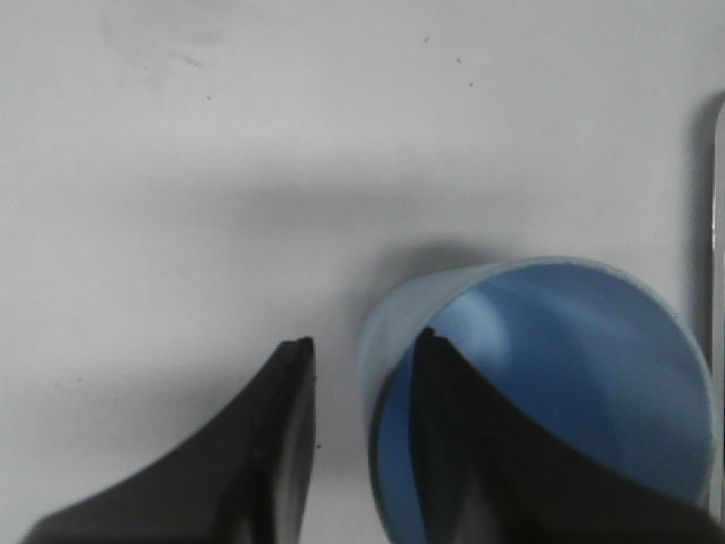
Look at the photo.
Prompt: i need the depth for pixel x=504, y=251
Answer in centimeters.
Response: approximately 19.8 centimeters

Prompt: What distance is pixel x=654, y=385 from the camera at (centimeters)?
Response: approximately 14.0 centimeters

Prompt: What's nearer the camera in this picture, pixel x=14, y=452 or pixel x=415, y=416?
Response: pixel x=415, y=416

